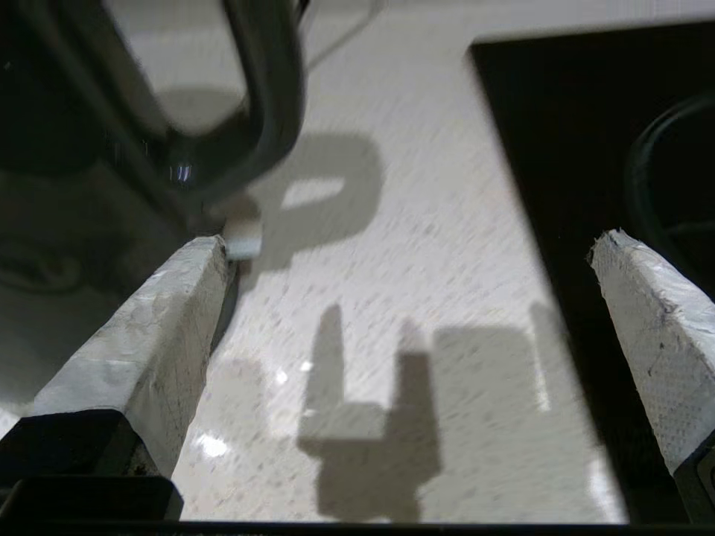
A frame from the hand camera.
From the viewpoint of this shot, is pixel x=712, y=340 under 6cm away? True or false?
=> False.
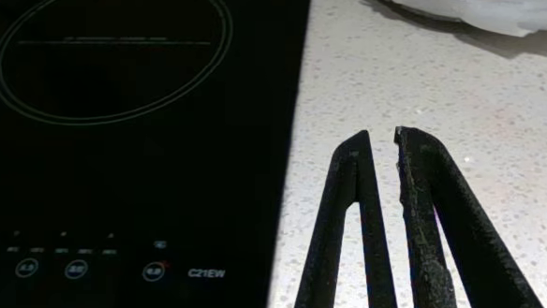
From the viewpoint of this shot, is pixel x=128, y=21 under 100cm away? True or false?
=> True.
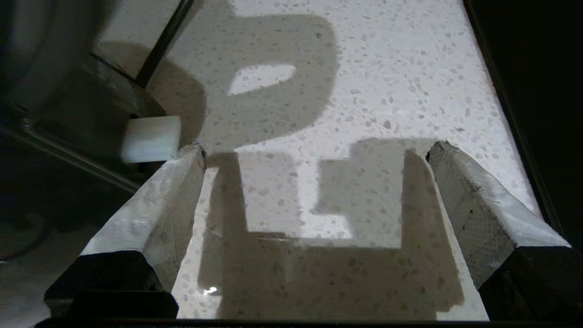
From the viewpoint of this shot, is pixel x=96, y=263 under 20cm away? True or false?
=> True.
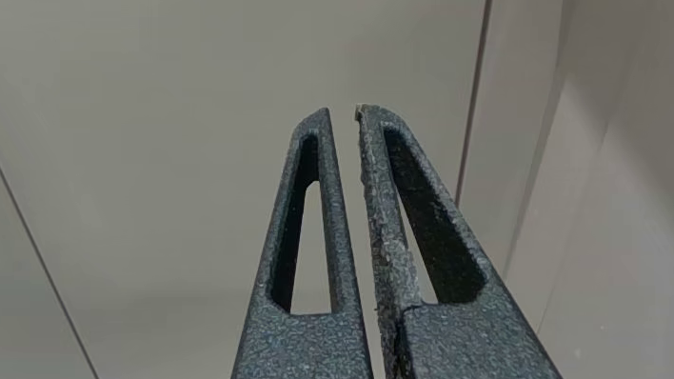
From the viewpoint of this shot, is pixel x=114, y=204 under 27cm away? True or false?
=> False.
